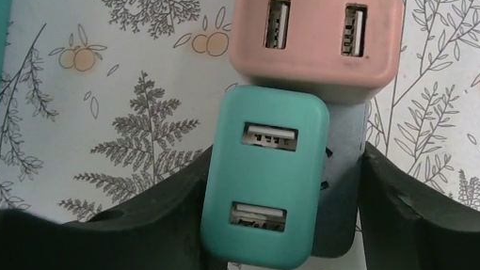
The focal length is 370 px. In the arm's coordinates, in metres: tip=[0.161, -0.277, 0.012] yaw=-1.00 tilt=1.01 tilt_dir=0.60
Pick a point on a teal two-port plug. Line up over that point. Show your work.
Teal two-port plug: at (268, 175)
Spot straight below the gripper: (295, 146)
Error right in the picture ≈ -0.003 m
Error up in the picture ≈ -0.007 m
Picture right, in the arm's axes = (cos(yaw), sin(yaw)) = (cos(-1.00), sin(-1.00)) = (0.540, -0.841)
Picture up, in the arm's axes = (-sin(yaw), cos(yaw)) = (0.841, 0.540)
Move = error right × picture right + error up × picture up = -0.003 × (0.540, -0.841) + (-0.007) × (0.841, 0.540) = (-0.008, -0.001) m
Target = tip + move = (0.161, -0.277) + (-0.008, -0.001) = (0.153, -0.278) m
Distance to move = √((-0.008)² + (-0.001)²) = 0.008 m
Already lined up (within 0.02 m)? 0.008 < 0.02, so yes
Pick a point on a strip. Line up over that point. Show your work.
Strip: at (344, 147)
Spot straight below the gripper: (295, 146)
Error right in the picture ≈ 0.017 m
Error up in the picture ≈ -0.001 m
Picture right, in the arm's axes = (cos(yaw), sin(yaw)) = (cos(-1.00), sin(-1.00)) = (0.540, -0.841)
Picture up, in the arm's axes = (-sin(yaw), cos(yaw)) = (0.841, 0.540)
Move = error right × picture right + error up × picture up = 0.017 × (0.540, -0.841) + (-0.001) × (0.841, 0.540) = (0.008, -0.015) m
Target = tip + move = (0.161, -0.277) + (0.008, -0.015) = (0.169, -0.292) m
Distance to move = √(0.008² + (-0.015)²) = 0.017 m
Already lined up (within 0.02 m)? 0.017 < 0.02, so yes
